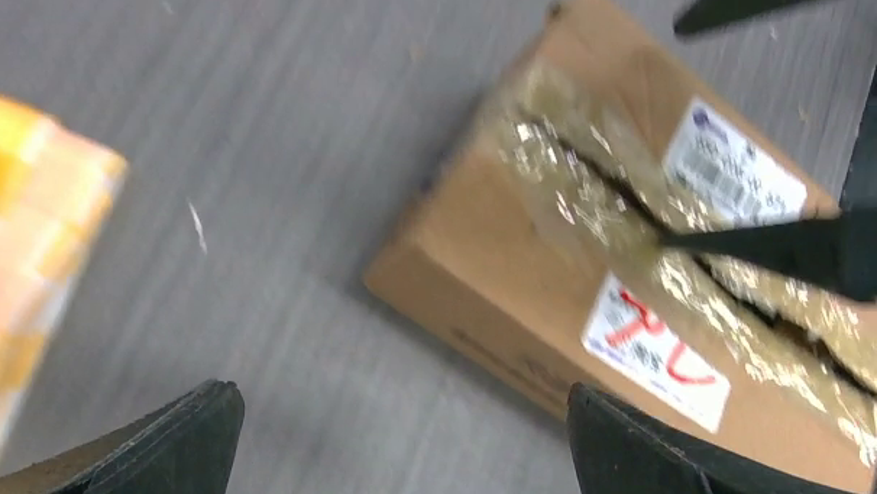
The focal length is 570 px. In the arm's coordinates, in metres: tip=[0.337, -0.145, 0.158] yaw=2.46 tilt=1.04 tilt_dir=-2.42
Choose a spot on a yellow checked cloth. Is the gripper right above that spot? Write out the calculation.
Yellow checked cloth: at (32, 186)
Going straight down, the gripper lands at: (329, 399)
Offset right in the image ≈ -0.131 m
Offset up in the image ≈ 0.090 m
Image right, in the arm's axes = (cos(yaw), sin(yaw)) = (cos(2.46), sin(2.46)) = (-0.777, 0.630)
Image up, in the arm's axes = (-sin(yaw), cos(yaw)) = (-0.630, -0.777)
Move = offset right * image right + offset up * image up = -0.131 * (-0.777, 0.630) + 0.090 * (-0.630, -0.777) = (0.045, -0.152) m
Target = tip + move = (0.337, -0.145) + (0.045, -0.152) = (0.382, -0.297) m
Length of the move = sqrt(0.045^2 + (-0.152)^2) = 0.159 m
Lined up (within 0.02 m)? 0.159 >= 0.02, so no
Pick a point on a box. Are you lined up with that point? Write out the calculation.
Box: at (469, 265)
Going straight down, the gripper lands at: (329, 399)
Offset right in the image ≈ 0.039 m
Offset up in the image ≈ 0.049 m
Image right, in the arm's axes = (cos(yaw), sin(yaw)) = (cos(2.46), sin(2.46)) = (-0.777, 0.630)
Image up, in the arm's axes = (-sin(yaw), cos(yaw)) = (-0.630, -0.777)
Move = offset right * image right + offset up * image up = 0.039 * (-0.777, 0.630) + 0.049 * (-0.630, -0.777) = (-0.061, -0.014) m
Target = tip + move = (0.337, -0.145) + (-0.061, -0.014) = (0.276, -0.159) m
Length of the move = sqrt((-0.061)^2 + (-0.014)^2) = 0.063 m
Lined up (within 0.02 m)? 0.063 >= 0.02, so no
